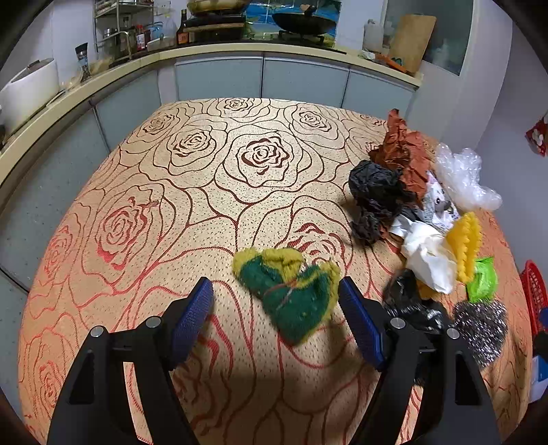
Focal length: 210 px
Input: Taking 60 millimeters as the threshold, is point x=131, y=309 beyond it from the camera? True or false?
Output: true
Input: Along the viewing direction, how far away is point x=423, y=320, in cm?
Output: That's 9.4 centimeters.
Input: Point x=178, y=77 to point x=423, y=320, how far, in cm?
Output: Around 99.4 centimeters.
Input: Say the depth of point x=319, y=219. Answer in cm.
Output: Roughly 18.1 centimeters.
